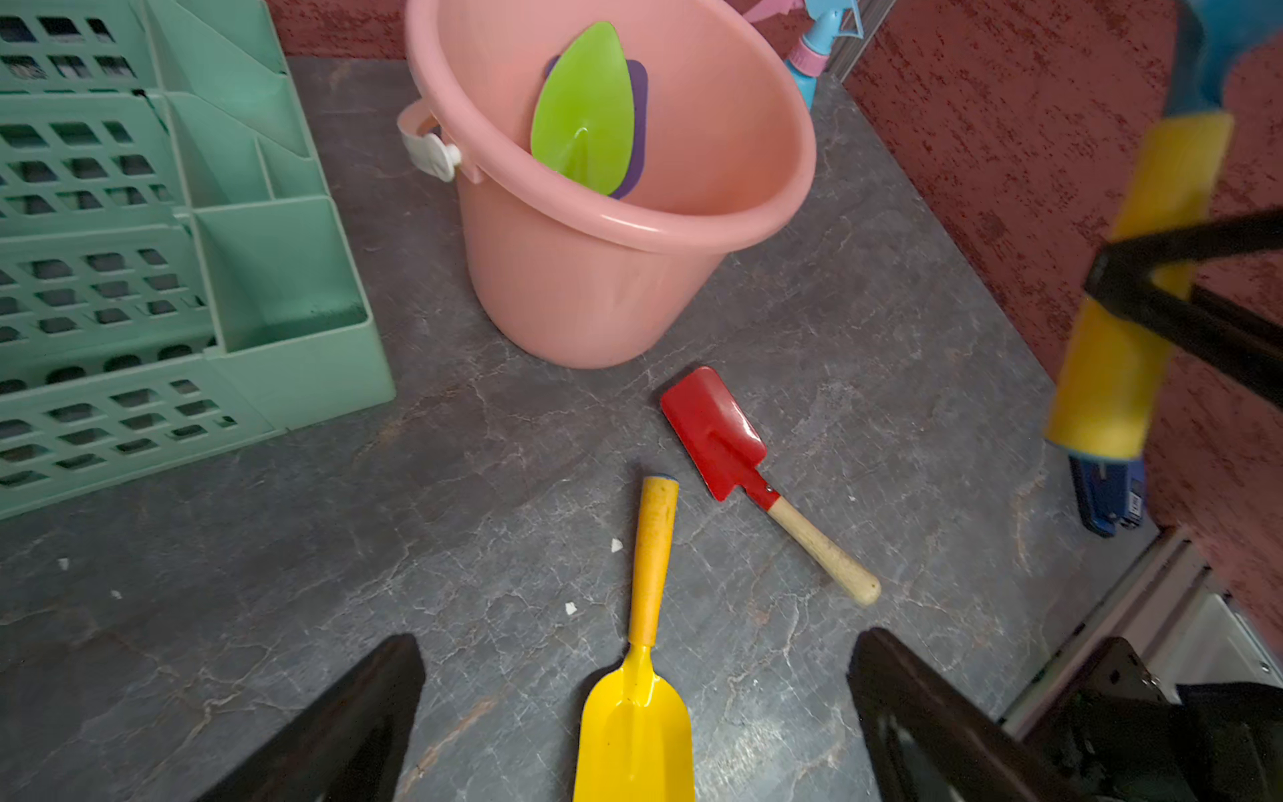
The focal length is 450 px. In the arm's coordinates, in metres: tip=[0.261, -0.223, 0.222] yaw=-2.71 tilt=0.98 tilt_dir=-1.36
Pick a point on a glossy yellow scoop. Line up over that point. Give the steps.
Glossy yellow scoop: at (635, 730)
Spot straight below the gripper: (529, 648)
Gap right in the picture ≈ 0.066 m
Gap up in the picture ≈ -0.041 m
Picture right, in the arm's axes = (cos(yaw), sin(yaw)) = (cos(-2.71), sin(-2.71)) = (-0.908, -0.418)
Picture up, in the arm's axes = (-sin(yaw), cos(yaw)) = (0.418, -0.908)
Move = gap right × picture right + gap up × picture up = 0.066 × (-0.908, -0.418) + (-0.041) × (0.418, -0.908) = (-0.077, 0.010) m
Goal = tip + move = (0.261, -0.223) + (-0.077, 0.010) = (0.184, -0.213) m
Length of the move = √((-0.077)² + 0.010²) = 0.078 m
Already lined up (within 0.02 m)? 0.078 ≥ 0.02, so no
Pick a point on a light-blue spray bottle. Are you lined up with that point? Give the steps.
Light-blue spray bottle: at (808, 57)
Spot straight below the gripper: (529, 648)
Gap right in the picture ≈ 0.167 m
Gap up in the picture ≈ 0.401 m
Picture right, in the arm's axes = (cos(yaw), sin(yaw)) = (cos(-2.71), sin(-2.71)) = (-0.908, -0.418)
Picture up, in the arm's axes = (-sin(yaw), cos(yaw)) = (0.418, -0.908)
Move = gap right × picture right + gap up × picture up = 0.167 × (-0.908, -0.418) + 0.401 × (0.418, -0.908) = (0.016, -0.434) m
Goal = tip + move = (0.261, -0.223) + (0.016, -0.434) = (0.277, -0.657) m
Length of the move = √(0.016² + (-0.434)²) = 0.434 m
Lined up (within 0.02 m)? 0.434 ≥ 0.02, so no
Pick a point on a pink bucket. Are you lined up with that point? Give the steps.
Pink bucket: at (590, 269)
Spot straight below the gripper: (529, 648)
Gap right in the picture ≈ 0.000 m
Gap up in the picture ≈ 0.164 m
Picture right, in the arm's axes = (cos(yaw), sin(yaw)) = (cos(-2.71), sin(-2.71)) = (-0.908, -0.418)
Picture up, in the arm's axes = (-sin(yaw), cos(yaw)) = (0.418, -0.908)
Move = gap right × picture right + gap up × picture up = 0.000 × (-0.908, -0.418) + 0.164 × (0.418, -0.908) = (0.069, -0.149) m
Goal = tip + move = (0.261, -0.223) + (0.069, -0.149) = (0.330, -0.372) m
Length of the move = √(0.069² + (-0.149)²) = 0.164 m
Lined up (within 0.02 m)? 0.164 ≥ 0.02, so no
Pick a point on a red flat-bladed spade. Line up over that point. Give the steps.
Red flat-bladed spade: at (705, 416)
Spot straight below the gripper: (529, 648)
Gap right in the picture ≈ 0.126 m
Gap up in the picture ≈ 0.159 m
Picture right, in the arm's axes = (cos(yaw), sin(yaw)) = (cos(-2.71), sin(-2.71)) = (-0.908, -0.418)
Picture up, in the arm's axes = (-sin(yaw), cos(yaw)) = (0.418, -0.908)
Move = gap right × picture right + gap up × picture up = 0.126 × (-0.908, -0.418) + 0.159 × (0.418, -0.908) = (-0.048, -0.197) m
Goal = tip + move = (0.261, -0.223) + (-0.048, -0.197) = (0.213, -0.420) m
Length of the move = √((-0.048)² + (-0.197)²) = 0.203 m
Already lined up (within 0.02 m)? 0.203 ≥ 0.02, so no
